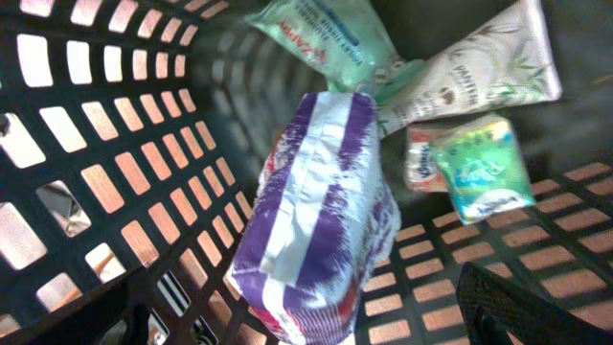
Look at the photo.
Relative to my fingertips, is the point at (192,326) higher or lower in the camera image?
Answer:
Lower
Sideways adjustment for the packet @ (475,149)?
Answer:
Right 11.9 cm
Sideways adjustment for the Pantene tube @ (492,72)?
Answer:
Right 12.8 cm
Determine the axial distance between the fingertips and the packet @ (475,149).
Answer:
13.3 cm
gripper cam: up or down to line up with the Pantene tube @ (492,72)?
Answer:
Up
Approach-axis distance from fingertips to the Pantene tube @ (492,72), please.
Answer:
15.1 cm
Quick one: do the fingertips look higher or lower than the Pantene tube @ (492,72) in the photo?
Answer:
Lower
